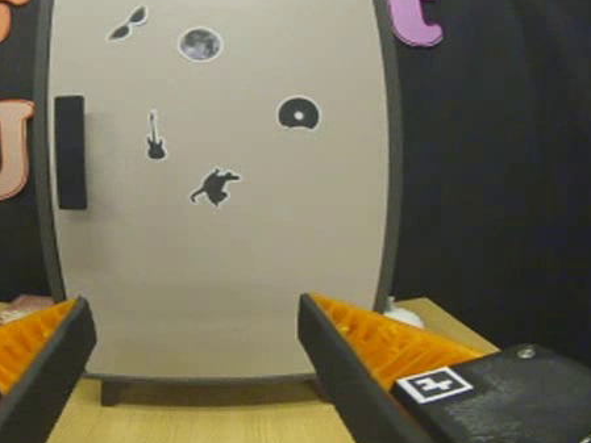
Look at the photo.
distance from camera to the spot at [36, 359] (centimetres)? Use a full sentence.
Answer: The spot at [36, 359] sits 9cm from the camera.
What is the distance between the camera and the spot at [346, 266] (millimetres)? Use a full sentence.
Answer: The spot at [346, 266] has a depth from the camera of 416mm.
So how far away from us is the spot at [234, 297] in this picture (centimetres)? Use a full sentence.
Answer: From the viewpoint of this photo, the spot at [234, 297] is 40cm away.
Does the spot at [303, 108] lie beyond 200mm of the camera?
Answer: Yes
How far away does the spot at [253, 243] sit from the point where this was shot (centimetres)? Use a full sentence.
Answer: Measured from the camera, the spot at [253, 243] is 39cm away.
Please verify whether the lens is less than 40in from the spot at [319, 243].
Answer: Yes
